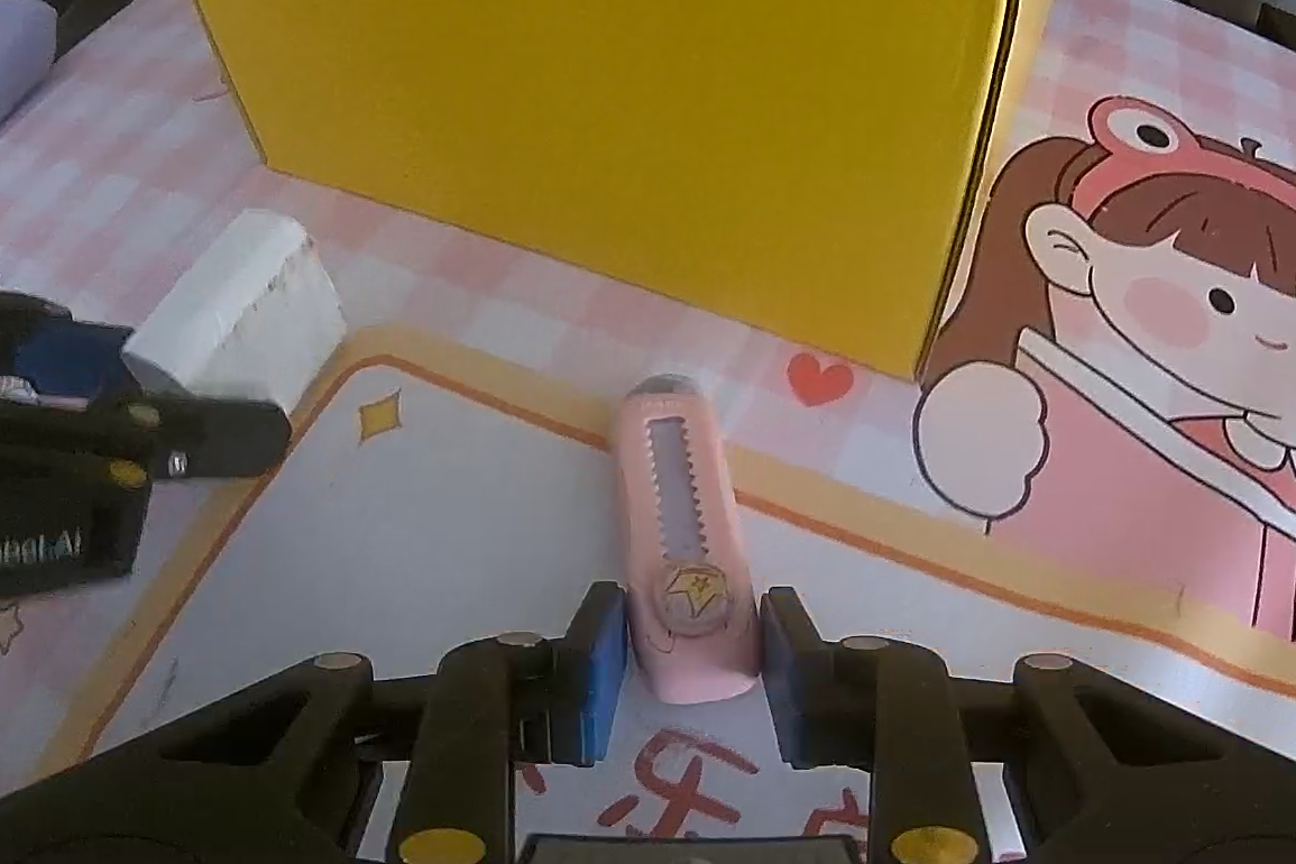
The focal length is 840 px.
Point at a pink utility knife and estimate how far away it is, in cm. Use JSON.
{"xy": [683, 545], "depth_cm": 14.7}
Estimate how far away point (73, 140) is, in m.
0.306
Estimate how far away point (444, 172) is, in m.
0.223
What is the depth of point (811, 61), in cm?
14.4
